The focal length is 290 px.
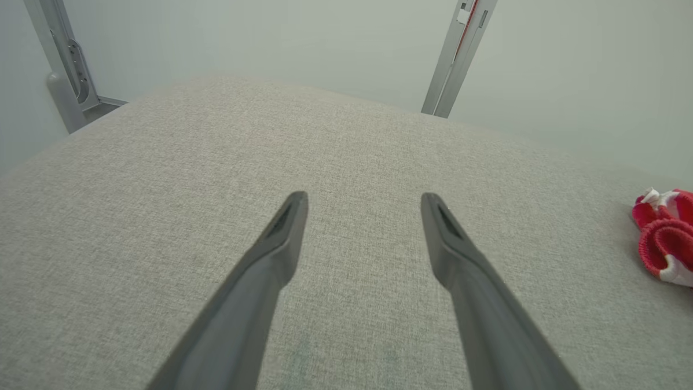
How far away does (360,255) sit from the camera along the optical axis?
0.667 feet

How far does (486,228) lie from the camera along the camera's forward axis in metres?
0.239

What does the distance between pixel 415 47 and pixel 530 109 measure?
0.327 metres

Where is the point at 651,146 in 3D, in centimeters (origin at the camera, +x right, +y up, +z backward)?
(80.0, 12.8, -67.8)

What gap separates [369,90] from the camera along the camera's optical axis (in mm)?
725

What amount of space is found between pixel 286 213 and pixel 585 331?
0.223m

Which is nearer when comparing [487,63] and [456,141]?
[456,141]

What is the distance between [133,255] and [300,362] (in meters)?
0.126

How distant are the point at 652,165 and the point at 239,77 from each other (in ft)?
3.438

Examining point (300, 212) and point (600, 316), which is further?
point (600, 316)

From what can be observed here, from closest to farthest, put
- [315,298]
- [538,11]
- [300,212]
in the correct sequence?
[300,212]
[315,298]
[538,11]

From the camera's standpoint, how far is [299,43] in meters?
0.683

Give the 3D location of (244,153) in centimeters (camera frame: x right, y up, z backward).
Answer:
(-9.7, 4.0, -27.0)

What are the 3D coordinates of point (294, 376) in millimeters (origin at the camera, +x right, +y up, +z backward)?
(-27, -95, -149)

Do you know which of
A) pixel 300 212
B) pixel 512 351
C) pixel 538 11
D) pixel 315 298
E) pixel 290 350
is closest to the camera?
pixel 512 351

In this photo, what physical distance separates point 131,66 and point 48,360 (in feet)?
3.062

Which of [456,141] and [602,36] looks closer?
[456,141]

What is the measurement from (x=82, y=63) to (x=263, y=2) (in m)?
0.608

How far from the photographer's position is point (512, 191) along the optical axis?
0.937ft

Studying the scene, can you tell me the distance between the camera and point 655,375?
0.168 meters

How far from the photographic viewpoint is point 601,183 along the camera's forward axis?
0.339 meters

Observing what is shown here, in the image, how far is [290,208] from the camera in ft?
0.308

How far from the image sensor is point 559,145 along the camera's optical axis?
2.375 ft
